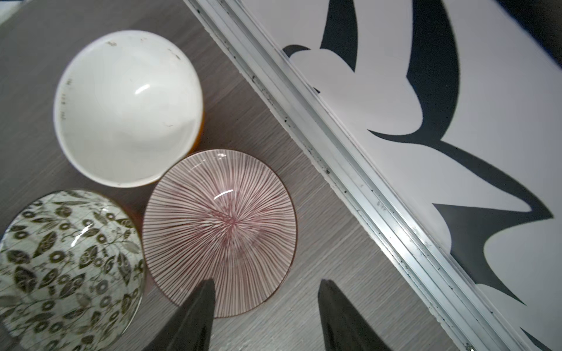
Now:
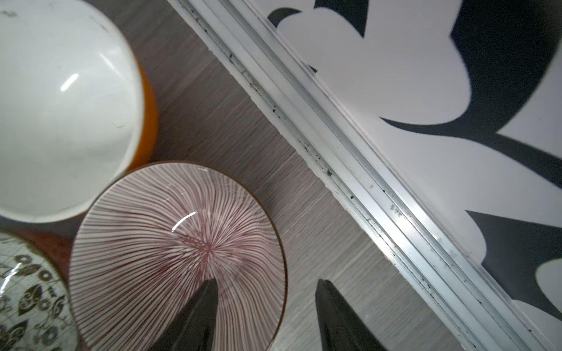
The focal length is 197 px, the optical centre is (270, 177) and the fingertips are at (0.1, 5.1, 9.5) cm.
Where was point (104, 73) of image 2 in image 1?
[164, 85]
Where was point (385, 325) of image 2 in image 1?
[369, 292]
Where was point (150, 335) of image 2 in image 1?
[185, 287]
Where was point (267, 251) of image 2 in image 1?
[282, 222]
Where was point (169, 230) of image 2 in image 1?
[204, 205]
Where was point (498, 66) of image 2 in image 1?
[434, 96]
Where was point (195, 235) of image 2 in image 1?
[223, 211]
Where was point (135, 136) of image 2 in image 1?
[196, 128]
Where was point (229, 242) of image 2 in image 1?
[249, 217]
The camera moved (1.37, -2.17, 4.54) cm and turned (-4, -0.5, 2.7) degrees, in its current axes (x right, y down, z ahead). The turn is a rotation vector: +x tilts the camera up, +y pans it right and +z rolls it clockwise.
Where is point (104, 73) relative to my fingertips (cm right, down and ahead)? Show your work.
Match in image 1: (164, 85)
Lens distortion: small
Corrected for the turn = (164, 85) rotated by (4, 0.5, -2.7) degrees = (158, 73)
Disparity in x = 158 − 104 = 54 px
Pixels from centre = 158 − 270 = -112 px
Depth = (focal length × move right − pixels from centre × move ahead) ÷ disparity = (197 × 1.37 − (-112) × 4.54) ÷ 54 = (269.89 − (-508.48)) ÷ 54 = 778.37 ÷ 54 = 14.4 cm
Right of the camera ≈ -12.2 cm
Down from the camera ≈ -7.1 cm
From the fingertips = (right, down, depth) − fingertips = (-12.2, -7.1, 14.4) − (0.1, 5.1, 9.5) = (-12.3, -12.2, 4.9) cm
Between the fingers? no
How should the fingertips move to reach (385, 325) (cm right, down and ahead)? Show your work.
Match in image 1: (369, 292)
Lens distortion: small
Corrected for the turn = (369, 292) rotated by (4, 0.5, -2.7) degrees = (372, 270)
Disparity in y = 270 − 325 = -55 px
Pixels from centre = 270 − 177 = 93 px
Depth = (focal length × move down − pixels from centre × move ahead) ÷ disparity = (197 × (-2.17) − 93 × 4.54) ÷ (-55) = (-427.49 − 422.22) ÷ (-55) = -849.71 ÷ (-55) = 15.4 cm
Right of the camera ≈ 9.0 cm
Down from the camera ≈ 10.9 cm
From the fingertips = (right, down, depth) − fingertips = (9.0, 10.9, 15.4) − (0.1, 5.1, 9.5) = (8.9, 5.8, 5.9) cm
Between the fingers? no
